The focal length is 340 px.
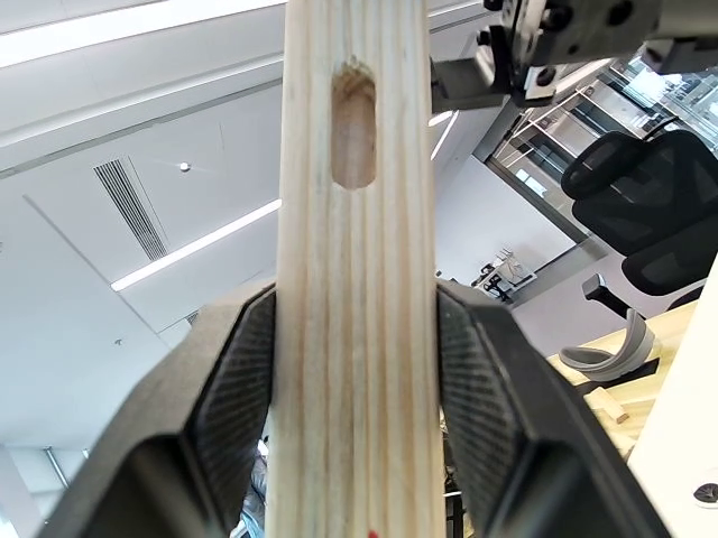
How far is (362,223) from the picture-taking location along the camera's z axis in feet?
0.29

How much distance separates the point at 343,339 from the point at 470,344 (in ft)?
0.10

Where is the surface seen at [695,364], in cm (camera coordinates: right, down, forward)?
(54.2, 14.1, 54.1)

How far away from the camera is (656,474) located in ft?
1.41

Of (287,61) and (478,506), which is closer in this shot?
(478,506)

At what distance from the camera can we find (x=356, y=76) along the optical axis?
0.316 feet

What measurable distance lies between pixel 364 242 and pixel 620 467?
0.209 feet

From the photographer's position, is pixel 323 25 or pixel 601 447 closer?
pixel 601 447

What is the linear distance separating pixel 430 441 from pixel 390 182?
66 mm

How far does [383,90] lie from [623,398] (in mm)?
776

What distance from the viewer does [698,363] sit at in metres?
0.54

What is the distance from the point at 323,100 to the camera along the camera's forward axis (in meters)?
0.09

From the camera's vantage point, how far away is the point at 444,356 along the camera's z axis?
0.269ft

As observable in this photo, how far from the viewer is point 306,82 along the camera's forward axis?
0.09 metres

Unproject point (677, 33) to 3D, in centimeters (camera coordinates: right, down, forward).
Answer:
(17.7, -13.5, 18.1)

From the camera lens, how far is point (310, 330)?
8.3 centimetres

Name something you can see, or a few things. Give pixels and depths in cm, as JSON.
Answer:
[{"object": "slotted wooden leg", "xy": [356, 167], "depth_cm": 9.5}]
